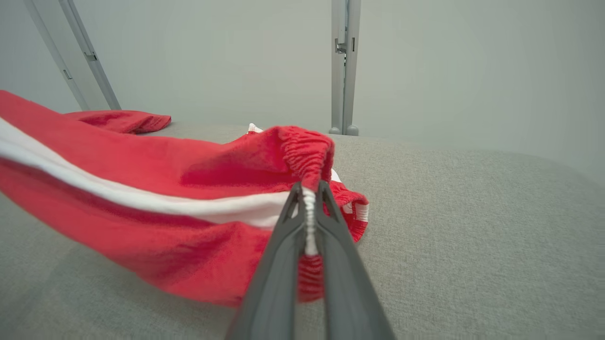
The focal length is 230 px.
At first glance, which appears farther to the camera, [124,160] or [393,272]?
[393,272]

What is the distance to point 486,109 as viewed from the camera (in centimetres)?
61.7

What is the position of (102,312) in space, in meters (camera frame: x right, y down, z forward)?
(-0.174, 0.125, 0.191)

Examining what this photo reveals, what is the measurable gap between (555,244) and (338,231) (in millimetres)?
284

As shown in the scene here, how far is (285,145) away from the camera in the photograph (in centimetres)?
10.2

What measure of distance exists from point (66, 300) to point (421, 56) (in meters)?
0.776

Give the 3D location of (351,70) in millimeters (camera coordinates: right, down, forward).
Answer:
(139, -279, 659)

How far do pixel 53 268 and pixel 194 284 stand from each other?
0.242 metres

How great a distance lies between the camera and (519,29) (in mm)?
507

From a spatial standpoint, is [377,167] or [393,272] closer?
[393,272]

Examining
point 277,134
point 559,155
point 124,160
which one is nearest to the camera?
point 277,134

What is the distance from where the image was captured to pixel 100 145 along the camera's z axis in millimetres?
132

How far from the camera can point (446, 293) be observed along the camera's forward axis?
0.186 metres

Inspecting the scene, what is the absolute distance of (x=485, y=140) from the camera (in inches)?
25.95

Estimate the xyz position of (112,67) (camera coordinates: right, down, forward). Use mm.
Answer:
(-733, -390, 864)

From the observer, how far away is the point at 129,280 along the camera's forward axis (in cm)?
21.0

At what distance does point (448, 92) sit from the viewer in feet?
2.038

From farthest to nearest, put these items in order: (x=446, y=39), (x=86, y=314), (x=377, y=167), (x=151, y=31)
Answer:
(x=151, y=31), (x=446, y=39), (x=377, y=167), (x=86, y=314)

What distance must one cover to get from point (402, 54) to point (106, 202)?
68.5cm

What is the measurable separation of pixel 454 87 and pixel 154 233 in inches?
28.80

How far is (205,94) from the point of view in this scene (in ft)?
2.683

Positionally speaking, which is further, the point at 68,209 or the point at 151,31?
the point at 151,31

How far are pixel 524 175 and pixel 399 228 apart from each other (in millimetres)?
227
